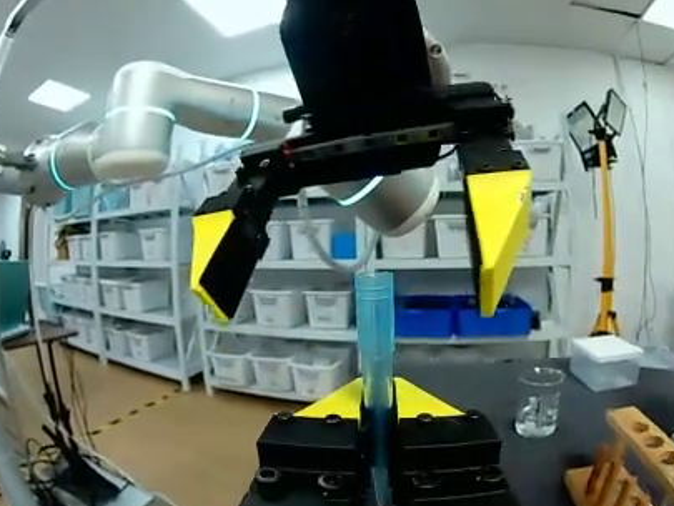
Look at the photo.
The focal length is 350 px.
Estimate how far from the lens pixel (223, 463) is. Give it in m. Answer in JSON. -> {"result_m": 1.45}
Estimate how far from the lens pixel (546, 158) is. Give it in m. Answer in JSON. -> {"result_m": 1.64}
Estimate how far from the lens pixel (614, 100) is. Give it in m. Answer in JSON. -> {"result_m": 1.26}
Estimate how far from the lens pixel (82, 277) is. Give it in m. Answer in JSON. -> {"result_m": 3.15}
